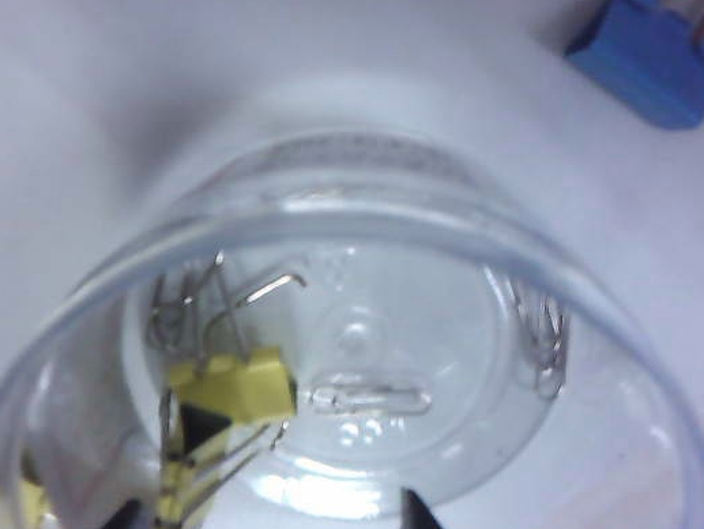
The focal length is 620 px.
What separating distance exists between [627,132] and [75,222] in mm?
116

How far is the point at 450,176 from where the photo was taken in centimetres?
12.7

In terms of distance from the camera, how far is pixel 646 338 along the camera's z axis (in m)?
0.14

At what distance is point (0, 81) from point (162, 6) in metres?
0.04

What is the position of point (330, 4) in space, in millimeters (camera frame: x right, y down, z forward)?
(-4, -49, 118)

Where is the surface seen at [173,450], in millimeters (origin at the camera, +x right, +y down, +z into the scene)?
(-34, 36, 118)

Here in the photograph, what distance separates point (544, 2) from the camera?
0.12 m

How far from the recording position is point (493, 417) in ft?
0.48

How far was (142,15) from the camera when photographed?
0.12 m

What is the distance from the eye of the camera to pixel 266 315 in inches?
5.47

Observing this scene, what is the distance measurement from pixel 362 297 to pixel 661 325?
0.07 metres

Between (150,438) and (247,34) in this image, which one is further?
(150,438)

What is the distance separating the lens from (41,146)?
12.9 centimetres

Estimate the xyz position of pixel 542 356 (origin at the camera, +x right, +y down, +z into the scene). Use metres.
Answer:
(0.043, 0.021, 0.141)

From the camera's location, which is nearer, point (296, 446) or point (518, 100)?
point (518, 100)

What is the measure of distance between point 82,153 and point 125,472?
0.07 m

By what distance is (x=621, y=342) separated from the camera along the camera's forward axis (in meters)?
0.14

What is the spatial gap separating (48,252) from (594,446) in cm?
13.4

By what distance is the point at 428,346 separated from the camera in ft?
0.46

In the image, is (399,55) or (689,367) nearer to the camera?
(399,55)
